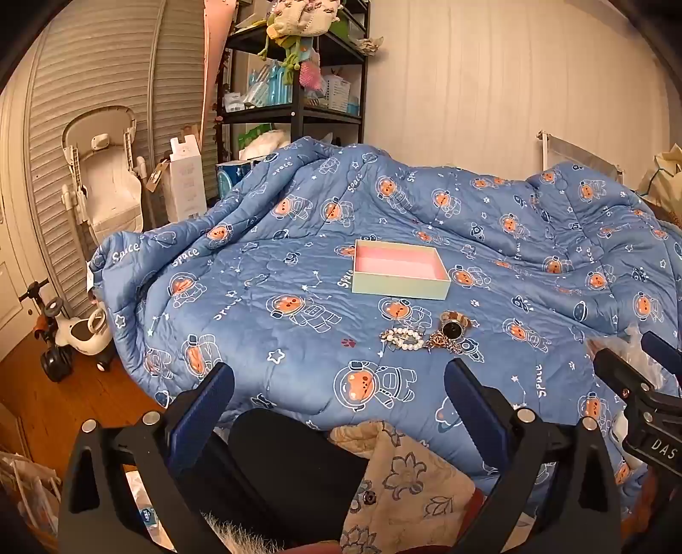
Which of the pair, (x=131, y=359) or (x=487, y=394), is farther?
(x=131, y=359)

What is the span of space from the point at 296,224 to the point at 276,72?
0.773 m

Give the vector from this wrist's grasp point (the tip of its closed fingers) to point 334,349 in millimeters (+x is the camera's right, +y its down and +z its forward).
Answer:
(-8, 56, 244)

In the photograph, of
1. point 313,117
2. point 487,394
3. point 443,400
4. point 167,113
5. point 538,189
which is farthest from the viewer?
point 167,113

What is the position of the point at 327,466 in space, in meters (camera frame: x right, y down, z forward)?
(-0.015, 0.221, 0.267)

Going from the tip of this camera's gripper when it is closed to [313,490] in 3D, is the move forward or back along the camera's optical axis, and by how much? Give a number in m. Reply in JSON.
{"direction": "forward", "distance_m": 0.108}

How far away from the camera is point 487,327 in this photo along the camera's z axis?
0.440 meters

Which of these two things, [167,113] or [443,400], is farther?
[167,113]

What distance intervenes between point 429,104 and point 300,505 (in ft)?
5.933

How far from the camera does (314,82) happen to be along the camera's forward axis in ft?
2.685

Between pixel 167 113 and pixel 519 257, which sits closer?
pixel 519 257

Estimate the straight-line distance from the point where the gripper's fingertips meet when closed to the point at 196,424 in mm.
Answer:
78

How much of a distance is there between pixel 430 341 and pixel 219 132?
4.265 feet

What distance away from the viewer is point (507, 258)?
71.2cm

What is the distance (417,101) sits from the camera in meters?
1.263

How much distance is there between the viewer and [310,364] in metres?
0.352

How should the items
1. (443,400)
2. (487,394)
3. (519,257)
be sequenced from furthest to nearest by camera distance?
(519,257)
(443,400)
(487,394)

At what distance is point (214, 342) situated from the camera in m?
0.372

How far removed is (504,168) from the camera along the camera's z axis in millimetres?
1232

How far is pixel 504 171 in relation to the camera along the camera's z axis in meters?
1.241

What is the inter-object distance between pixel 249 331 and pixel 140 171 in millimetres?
1386

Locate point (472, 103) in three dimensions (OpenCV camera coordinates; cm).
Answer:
(78.6, -109.3, 112.2)

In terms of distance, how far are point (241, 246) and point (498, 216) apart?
2.654 feet

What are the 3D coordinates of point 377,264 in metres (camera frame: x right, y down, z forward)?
(0.088, -0.053, 0.615)

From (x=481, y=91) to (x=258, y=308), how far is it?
166.1 centimetres

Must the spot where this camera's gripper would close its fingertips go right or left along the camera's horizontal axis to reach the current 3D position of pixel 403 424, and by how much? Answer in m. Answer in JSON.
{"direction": "right", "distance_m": 0.078}

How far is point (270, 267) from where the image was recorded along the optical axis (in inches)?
22.55
